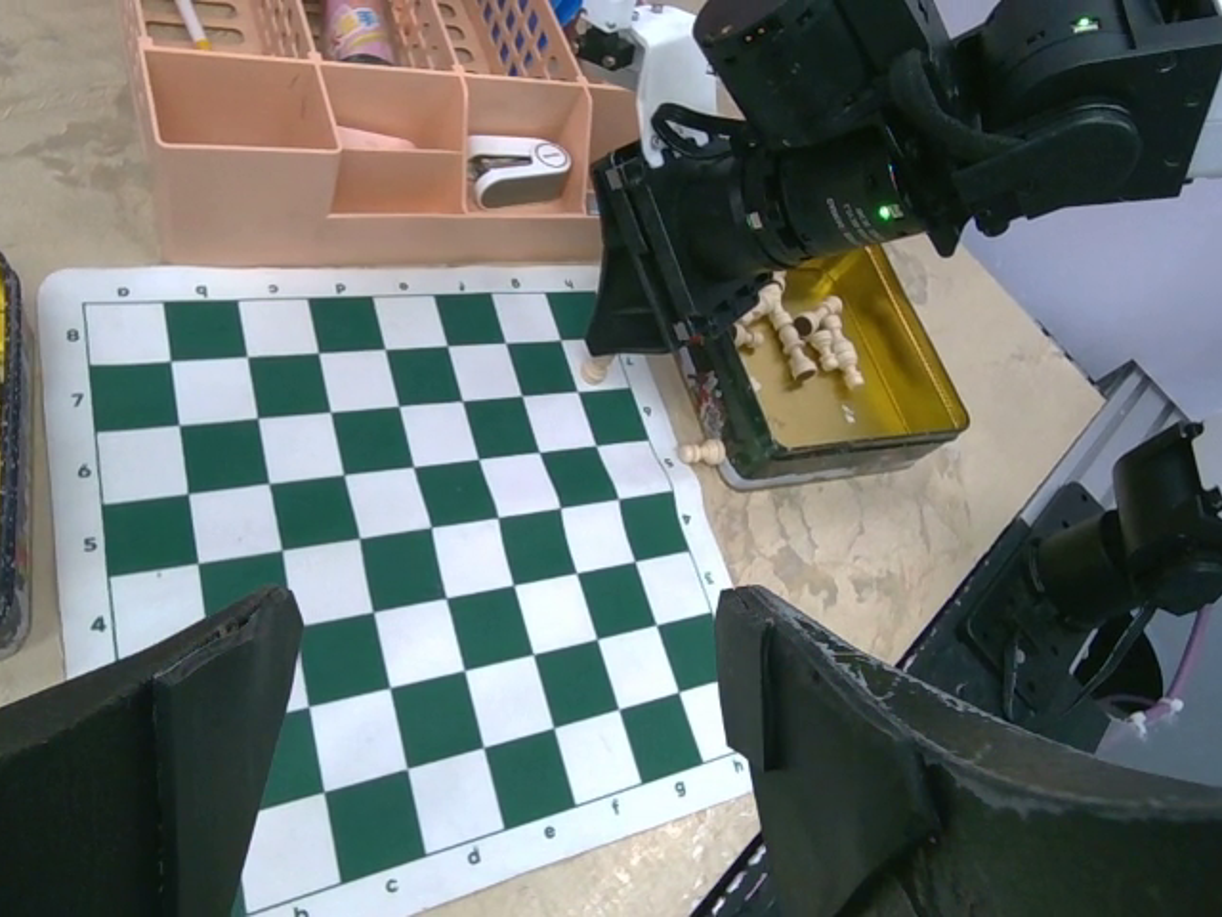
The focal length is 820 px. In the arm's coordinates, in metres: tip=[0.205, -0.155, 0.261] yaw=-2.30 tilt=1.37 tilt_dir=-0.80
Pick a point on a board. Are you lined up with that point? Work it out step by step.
Board: pixel (337, 434)
Where the gripper would land if lowered straight down: (343, 801)
Offset right in the image ≈ -0.027 m
Offset up in the image ≈ 0.177 m
Image right, in the arm's axes = (cos(yaw), sin(yaw)) = (cos(-2.30), sin(-2.30)) = (-0.666, -0.746)
Image up, in the arm's axes = (-sin(yaw), cos(yaw)) = (0.746, -0.666)
Move = offset right × image right + offset up × image up = -0.027 × (-0.666, -0.746) + 0.177 × (0.746, -0.666) = (0.150, -0.098) m
Target = tip + move = (0.205, -0.155) + (0.150, -0.098) = (0.355, -0.253) m
Distance to move = √(0.150² + (-0.098)²) = 0.179 m
Lined up (within 0.02 m)? 0.179 ≥ 0.02, so no
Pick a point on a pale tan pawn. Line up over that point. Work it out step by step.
Pale tan pawn: pixel (707, 453)
Where the gripper would land if lowered straight down: (343, 801)
Offset right in the image ≈ 0.191 m
Offset up in the image ≈ 0.208 m
Image right, in the arm's axes = (cos(yaw), sin(yaw)) = (cos(-2.30), sin(-2.30)) = (-0.666, -0.746)
Image up, in the arm's axes = (-sin(yaw), cos(yaw)) = (0.746, -0.666)
Move = offset right × image right + offset up × image up = 0.191 × (-0.666, -0.746) + 0.208 × (0.746, -0.666) = (0.028, -0.281) m
Target = tip + move = (0.205, -0.155) + (0.028, -0.281) = (0.233, -0.436) m
Distance to move = √(0.028² + (-0.281)²) = 0.282 m
Lined up already (within 0.02 m)? 0.282 ≥ 0.02, so no
